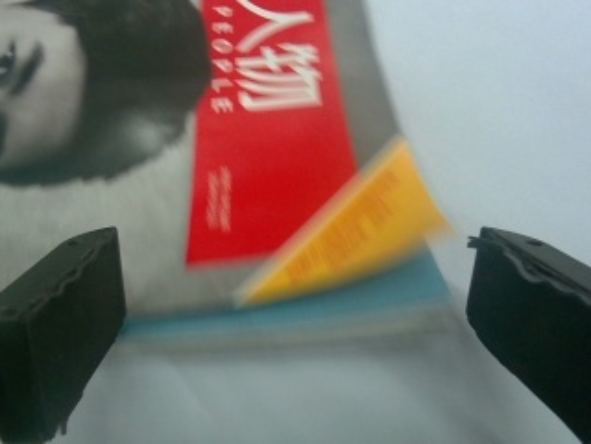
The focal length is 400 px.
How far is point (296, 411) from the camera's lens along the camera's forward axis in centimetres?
9.8

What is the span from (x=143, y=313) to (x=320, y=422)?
2.11 inches

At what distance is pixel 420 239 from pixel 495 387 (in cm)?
4.3

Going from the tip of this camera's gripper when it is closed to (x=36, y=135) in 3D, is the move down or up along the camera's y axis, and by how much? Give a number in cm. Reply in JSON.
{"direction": "up", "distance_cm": 3.7}

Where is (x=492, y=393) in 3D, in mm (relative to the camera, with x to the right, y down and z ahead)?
(48, 42, 102)

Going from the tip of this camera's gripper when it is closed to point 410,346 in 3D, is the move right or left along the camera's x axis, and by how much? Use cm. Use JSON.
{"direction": "right", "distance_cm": 3.1}

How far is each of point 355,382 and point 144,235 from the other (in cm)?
7.3

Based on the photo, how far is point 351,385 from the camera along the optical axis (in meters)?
0.102

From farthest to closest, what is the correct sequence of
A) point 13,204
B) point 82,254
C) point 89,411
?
point 13,204, point 89,411, point 82,254

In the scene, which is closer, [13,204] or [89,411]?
[89,411]

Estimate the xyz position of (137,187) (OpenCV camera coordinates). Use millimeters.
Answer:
(-52, -11, 129)

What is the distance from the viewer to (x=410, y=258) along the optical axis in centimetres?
12.1

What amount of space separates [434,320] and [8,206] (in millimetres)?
134

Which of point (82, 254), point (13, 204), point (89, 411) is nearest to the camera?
point (82, 254)

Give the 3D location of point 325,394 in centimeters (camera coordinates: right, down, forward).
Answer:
(0.7, 4.3, 10.2)

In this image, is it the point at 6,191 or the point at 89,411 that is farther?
the point at 6,191

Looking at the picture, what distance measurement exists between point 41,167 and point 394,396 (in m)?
0.132

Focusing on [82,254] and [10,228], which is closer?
[82,254]

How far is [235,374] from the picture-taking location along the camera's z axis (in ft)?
0.335

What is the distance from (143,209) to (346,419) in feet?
0.277

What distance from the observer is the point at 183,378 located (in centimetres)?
10.2

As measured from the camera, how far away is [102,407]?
3.80 inches

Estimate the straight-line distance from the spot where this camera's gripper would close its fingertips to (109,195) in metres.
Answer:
0.063

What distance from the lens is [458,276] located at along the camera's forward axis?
0.119 m

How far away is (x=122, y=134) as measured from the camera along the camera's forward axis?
13.9cm

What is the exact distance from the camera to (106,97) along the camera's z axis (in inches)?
5.75

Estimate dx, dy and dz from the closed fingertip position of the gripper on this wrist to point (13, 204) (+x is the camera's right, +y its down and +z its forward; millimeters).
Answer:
(-91, -12, 11)
